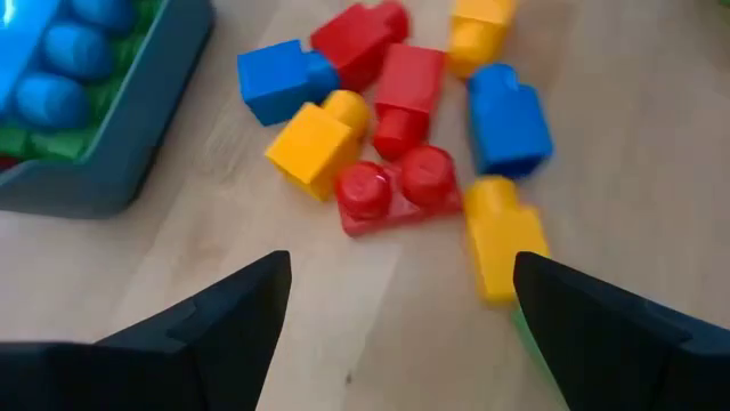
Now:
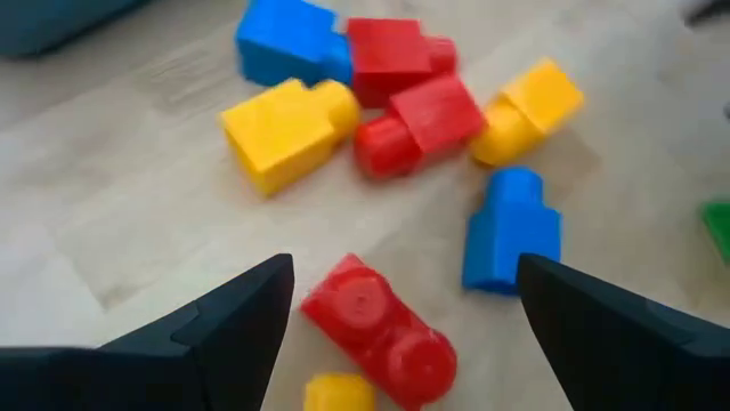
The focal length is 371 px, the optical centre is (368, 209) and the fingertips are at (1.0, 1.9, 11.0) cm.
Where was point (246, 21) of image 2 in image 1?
[244, 84]
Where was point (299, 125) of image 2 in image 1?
[323, 133]
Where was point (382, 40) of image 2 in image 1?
[342, 33]
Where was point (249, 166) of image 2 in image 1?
[300, 183]
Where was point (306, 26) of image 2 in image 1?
[284, 61]
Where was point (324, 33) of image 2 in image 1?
[299, 58]
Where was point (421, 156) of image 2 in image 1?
[428, 117]
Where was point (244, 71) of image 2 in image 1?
[263, 120]
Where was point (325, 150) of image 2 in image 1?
[353, 145]
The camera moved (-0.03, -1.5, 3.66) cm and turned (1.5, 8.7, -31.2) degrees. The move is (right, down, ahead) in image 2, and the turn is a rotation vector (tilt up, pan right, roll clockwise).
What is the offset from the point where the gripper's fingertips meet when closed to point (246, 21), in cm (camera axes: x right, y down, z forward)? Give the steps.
In image 1: (244, 84)
Lens distortion: small
Corrected for the turn = (244, 84) rotated by (-1.5, -8.7, 31.2) degrees = (268, 26)
Disparity in x = 268 - 246 = 22 px
Pixels from centre = 268 - 368 = -100 px
Depth = (focal length * move right - pixels from centre * move ahead) / disparity = (371 * (-0.03) - (-100) * 3.66) / 22 = (-11.13 - (-366)) / 22 = 354.87 / 22 = 16.1 cm
Right of the camera = (x - centre x) * depth / focal length = (246 - 368) * 16.1 / 371 = -5.3 cm
Down from the camera = (y - centre y) * depth / focal length = (21 - 209) * 16.1 / 371 = -8.2 cm
Offset = (right, down, depth) - fingertips = (-5.3, -8.2, 16.1) - (1.0, 1.9, 11.0) = (-6.3, -10.1, 5.1) cm
Would the fingertips close on that exact spot? no
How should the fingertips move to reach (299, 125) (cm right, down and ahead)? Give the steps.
In image 1: (323, 133)
Lens distortion: small
Corrected for the turn = (323, 133) rotated by (-1.5, -8.7, 31.2) degrees = (312, 114)
Disparity in x = 312 - 299 = 13 px
Pixels from centre = 312 - 368 = -56 px
Depth = (focal length * move right - pixels from centre * move ahead) / disparity = (371 * (-0.03) - (-56) * 3.66) / 13 = (-11.13 - (-204.96)) / 13 = 193.83 / 13 = 14.9 cm
Right of the camera = (x - centre x) * depth / focal length = (299 - 368) * 14.9 / 371 = -2.8 cm
Down from the camera = (y - centre y) * depth / focal length = (125 - 209) * 14.9 / 371 = -3.4 cm
Offset = (right, down, depth) - fingertips = (-2.8, -3.4, 14.9) - (1.0, 1.9, 11.0) = (-3.8, -5.3, 3.9) cm
Would the fingertips close on that exact spot? no
